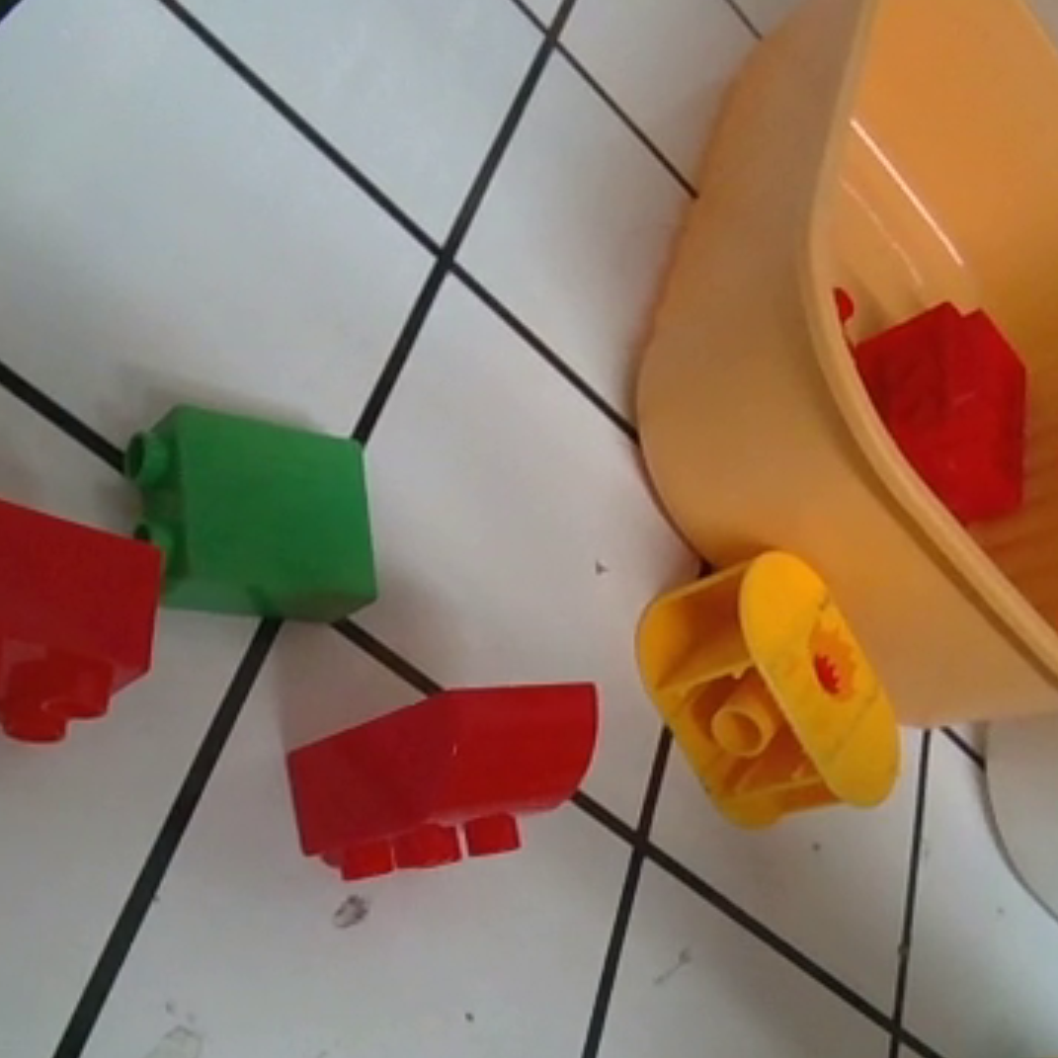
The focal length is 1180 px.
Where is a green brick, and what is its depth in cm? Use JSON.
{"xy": [253, 517], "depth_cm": 20.0}
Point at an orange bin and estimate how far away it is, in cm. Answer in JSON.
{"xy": [911, 155], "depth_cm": 41.0}
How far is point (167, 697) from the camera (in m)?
0.199
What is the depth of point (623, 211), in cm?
32.1
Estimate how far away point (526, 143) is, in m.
0.302
